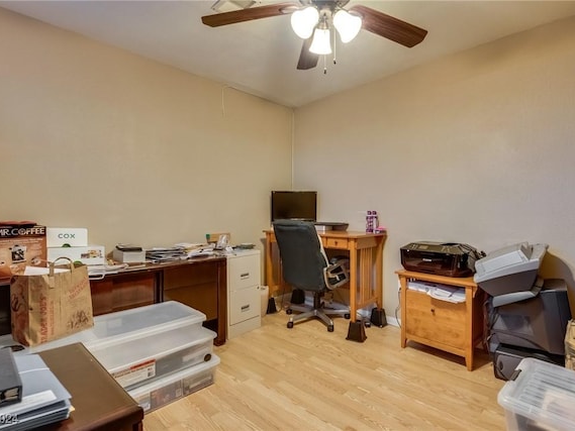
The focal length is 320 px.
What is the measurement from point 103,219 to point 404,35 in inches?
95.6

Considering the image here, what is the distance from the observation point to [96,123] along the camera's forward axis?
2.40 meters

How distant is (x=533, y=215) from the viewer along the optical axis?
7.55 ft

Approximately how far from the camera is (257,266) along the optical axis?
2992 millimetres

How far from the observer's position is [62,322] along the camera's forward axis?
5.20 ft

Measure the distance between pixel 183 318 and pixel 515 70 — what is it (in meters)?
2.96

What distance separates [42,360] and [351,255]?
235cm

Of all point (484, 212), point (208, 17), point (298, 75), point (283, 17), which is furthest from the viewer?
point (298, 75)

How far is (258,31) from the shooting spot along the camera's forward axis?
7.43ft

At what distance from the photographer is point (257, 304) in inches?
117

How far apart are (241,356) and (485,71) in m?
2.93

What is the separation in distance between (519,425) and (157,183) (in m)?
2.75

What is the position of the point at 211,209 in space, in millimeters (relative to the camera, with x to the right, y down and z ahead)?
(-760, -61, 3160)

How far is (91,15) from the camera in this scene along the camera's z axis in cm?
208

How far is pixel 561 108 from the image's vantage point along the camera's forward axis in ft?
7.18

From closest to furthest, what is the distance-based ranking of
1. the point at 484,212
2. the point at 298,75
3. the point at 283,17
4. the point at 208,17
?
the point at 208,17 → the point at 283,17 → the point at 484,212 → the point at 298,75

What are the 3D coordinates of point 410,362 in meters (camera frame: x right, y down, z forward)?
(0.90, 1.08, 2.32)

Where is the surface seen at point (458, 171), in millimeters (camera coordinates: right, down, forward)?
(1427, -372, 2657)

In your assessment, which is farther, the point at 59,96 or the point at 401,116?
the point at 401,116

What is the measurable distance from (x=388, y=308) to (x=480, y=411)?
136cm

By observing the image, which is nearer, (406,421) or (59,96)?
(406,421)

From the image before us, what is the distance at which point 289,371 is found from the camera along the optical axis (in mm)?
2182

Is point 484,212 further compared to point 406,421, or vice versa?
point 484,212
